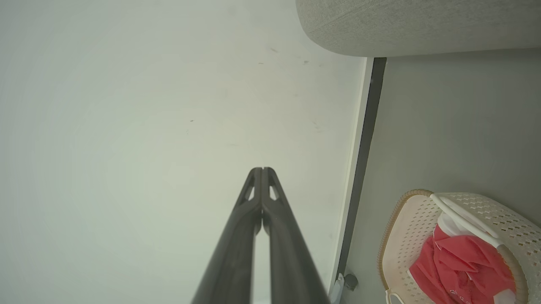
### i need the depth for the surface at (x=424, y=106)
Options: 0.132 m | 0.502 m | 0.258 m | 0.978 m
0.502 m

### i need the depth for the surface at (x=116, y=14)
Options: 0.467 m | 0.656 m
0.467 m

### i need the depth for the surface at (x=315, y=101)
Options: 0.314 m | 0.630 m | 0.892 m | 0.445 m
0.630 m

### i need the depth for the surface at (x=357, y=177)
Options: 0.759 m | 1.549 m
0.759 m

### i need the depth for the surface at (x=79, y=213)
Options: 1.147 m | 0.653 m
0.653 m

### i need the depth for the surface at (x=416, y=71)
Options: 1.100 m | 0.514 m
0.514 m

